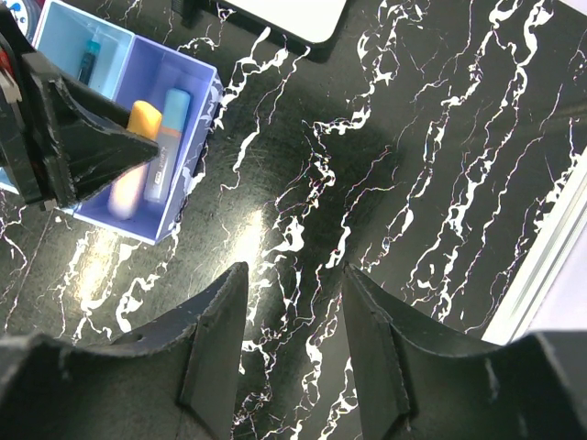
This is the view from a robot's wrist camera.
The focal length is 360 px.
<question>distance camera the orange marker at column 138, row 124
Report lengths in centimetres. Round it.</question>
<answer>Around 28 centimetres.</answer>
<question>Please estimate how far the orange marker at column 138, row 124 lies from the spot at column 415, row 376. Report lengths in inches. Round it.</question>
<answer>Around 11 inches.</answer>
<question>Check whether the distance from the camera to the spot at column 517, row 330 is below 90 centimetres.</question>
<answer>Yep.</answer>
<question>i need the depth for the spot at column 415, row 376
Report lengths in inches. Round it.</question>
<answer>Around 2 inches.</answer>
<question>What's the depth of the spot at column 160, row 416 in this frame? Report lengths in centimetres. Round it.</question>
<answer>Around 6 centimetres.</answer>
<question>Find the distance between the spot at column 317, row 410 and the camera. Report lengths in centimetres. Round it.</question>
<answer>Around 43 centimetres.</answer>
